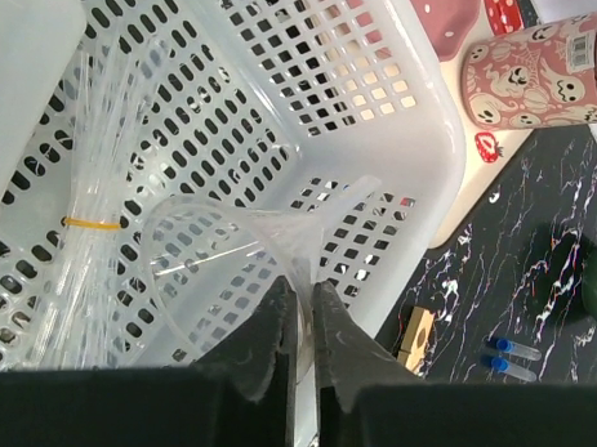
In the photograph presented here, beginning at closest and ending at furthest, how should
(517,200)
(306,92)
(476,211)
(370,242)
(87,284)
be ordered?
(87,284) < (370,242) < (306,92) < (476,211) < (517,200)

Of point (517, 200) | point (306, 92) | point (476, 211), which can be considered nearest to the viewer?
point (306, 92)

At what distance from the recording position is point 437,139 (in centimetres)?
28.2

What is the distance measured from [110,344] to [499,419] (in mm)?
268

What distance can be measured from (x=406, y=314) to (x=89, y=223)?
0.278 m

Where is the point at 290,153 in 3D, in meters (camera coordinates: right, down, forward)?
(-0.005, -0.046, 0.337)

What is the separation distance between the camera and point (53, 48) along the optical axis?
20.4 centimetres

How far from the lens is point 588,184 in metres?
0.644

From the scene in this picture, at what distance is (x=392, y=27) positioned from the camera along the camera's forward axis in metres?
0.251

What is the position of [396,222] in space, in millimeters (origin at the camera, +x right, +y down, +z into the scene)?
(54, -1, 277)

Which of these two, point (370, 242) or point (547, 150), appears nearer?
point (370, 242)

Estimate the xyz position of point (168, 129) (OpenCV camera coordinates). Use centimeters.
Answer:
(-7.3, -5.3, 28.4)

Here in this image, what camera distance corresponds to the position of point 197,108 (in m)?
0.296

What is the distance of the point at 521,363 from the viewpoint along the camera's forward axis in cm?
55.6

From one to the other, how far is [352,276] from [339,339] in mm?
173

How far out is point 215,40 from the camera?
0.969 ft

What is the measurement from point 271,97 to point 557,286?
465 millimetres

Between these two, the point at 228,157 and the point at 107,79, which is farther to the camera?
the point at 228,157

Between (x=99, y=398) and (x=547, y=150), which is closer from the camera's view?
(x=99, y=398)

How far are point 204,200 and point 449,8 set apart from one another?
277 mm

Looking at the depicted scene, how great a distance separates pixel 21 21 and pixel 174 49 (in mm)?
100

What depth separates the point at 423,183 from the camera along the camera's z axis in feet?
0.934

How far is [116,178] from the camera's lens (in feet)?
0.868
